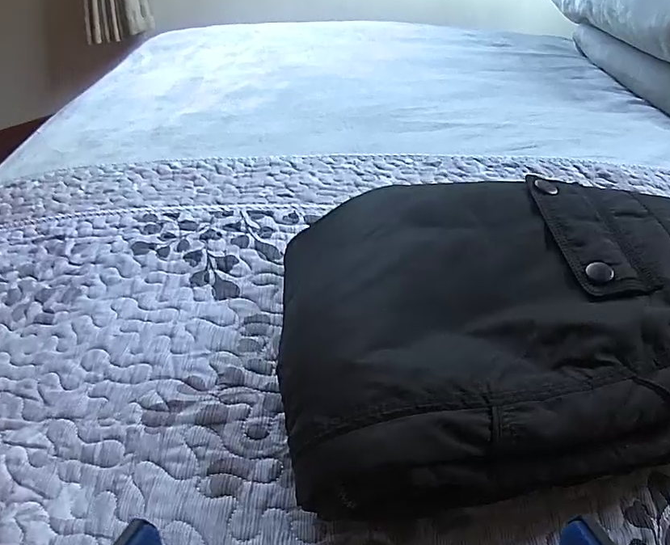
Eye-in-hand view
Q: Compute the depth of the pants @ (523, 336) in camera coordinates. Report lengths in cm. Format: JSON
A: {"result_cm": 24.5}
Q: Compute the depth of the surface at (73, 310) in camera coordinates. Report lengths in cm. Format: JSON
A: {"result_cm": 38.3}
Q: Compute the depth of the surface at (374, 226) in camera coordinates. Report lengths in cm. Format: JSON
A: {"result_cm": 32.1}
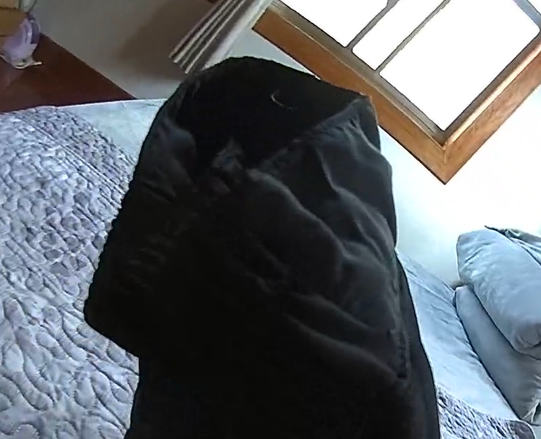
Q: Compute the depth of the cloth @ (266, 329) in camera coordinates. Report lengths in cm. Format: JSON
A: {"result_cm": 7.9}
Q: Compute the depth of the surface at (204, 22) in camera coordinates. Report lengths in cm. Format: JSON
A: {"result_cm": 176.4}
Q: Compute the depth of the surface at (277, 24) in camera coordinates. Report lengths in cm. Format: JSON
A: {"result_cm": 191.1}
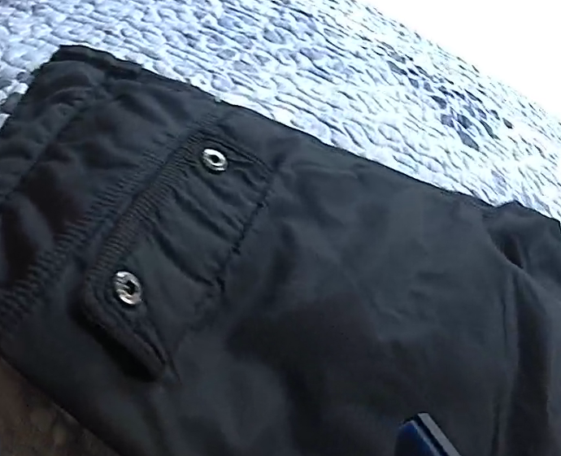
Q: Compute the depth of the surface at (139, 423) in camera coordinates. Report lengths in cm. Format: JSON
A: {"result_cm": 14.9}
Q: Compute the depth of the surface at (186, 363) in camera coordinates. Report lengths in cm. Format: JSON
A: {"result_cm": 17.0}
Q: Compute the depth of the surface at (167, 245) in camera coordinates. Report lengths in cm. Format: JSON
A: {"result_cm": 18.4}
